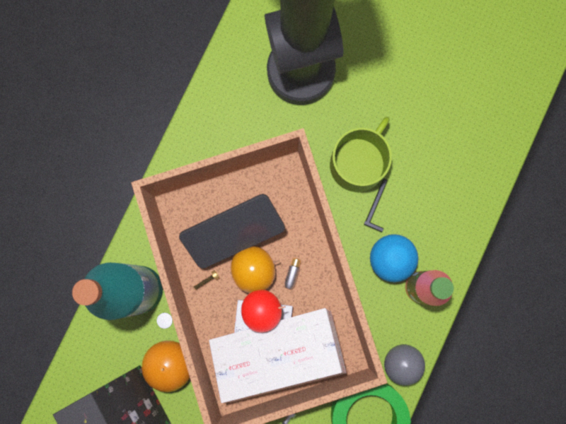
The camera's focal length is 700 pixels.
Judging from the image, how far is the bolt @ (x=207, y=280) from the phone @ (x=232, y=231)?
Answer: 4.1 in.
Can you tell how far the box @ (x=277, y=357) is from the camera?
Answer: 39.6 in.
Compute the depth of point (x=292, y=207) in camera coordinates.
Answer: 44.0 in.
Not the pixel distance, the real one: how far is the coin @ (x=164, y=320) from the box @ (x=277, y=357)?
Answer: 8.1 in.
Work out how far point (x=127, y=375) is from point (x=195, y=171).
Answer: 12.2 in.
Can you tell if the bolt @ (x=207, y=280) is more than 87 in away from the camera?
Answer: No.
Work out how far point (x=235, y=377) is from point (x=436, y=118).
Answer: 20.4 in.
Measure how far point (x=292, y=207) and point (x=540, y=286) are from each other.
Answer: 37.1 in.
